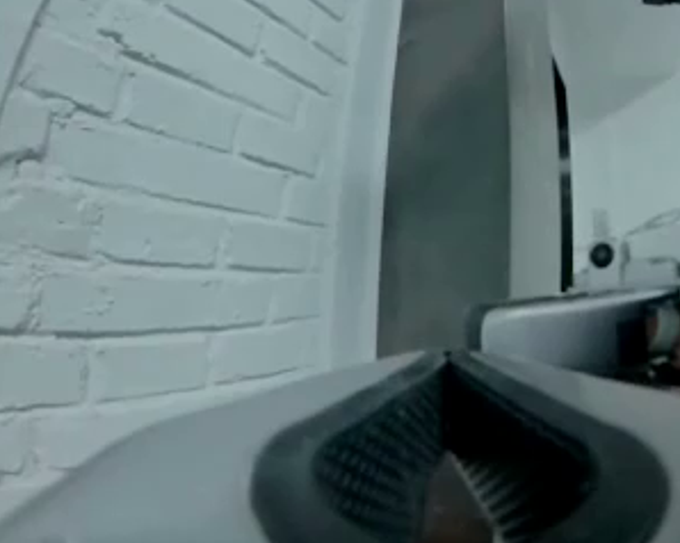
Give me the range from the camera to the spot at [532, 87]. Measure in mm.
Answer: 465 millimeters.
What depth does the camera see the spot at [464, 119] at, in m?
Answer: 0.422 meters.
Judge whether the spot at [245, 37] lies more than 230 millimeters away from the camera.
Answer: Yes.
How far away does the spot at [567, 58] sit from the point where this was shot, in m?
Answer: 1.859 meters.
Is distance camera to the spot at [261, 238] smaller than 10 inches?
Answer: No.
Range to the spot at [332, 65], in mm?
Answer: 441 millimeters.
